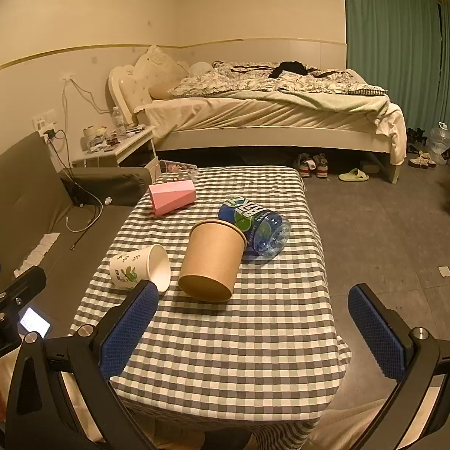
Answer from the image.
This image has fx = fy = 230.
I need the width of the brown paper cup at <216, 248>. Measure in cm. approximately 7.2 cm
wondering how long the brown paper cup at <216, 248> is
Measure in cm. approximately 11.3 cm
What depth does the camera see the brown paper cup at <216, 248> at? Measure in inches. approximately 11.2 in
